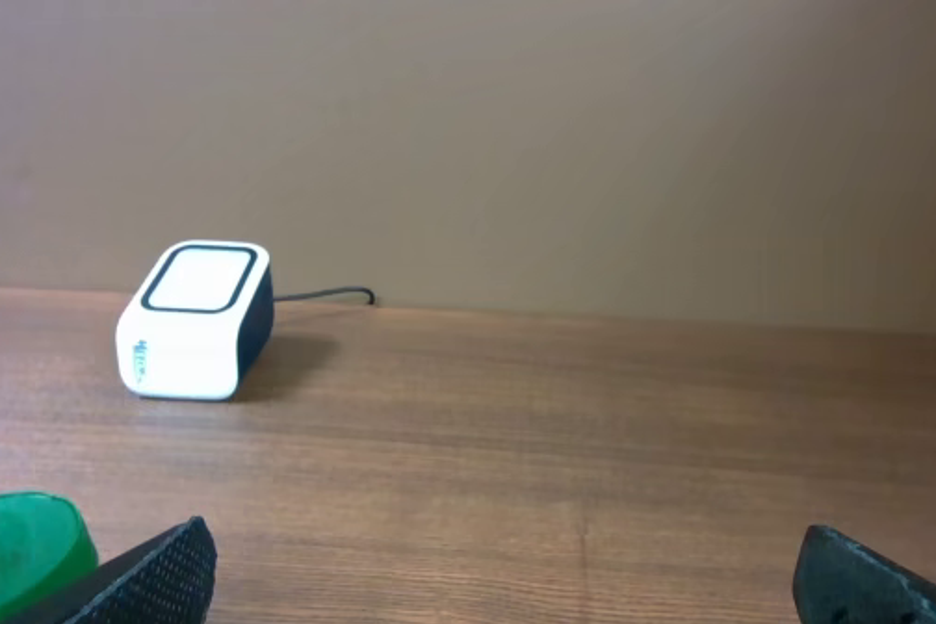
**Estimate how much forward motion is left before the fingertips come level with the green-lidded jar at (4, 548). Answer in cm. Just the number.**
8.9

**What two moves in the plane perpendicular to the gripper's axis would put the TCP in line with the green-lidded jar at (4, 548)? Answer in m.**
0.180 to the left, 0.089 down

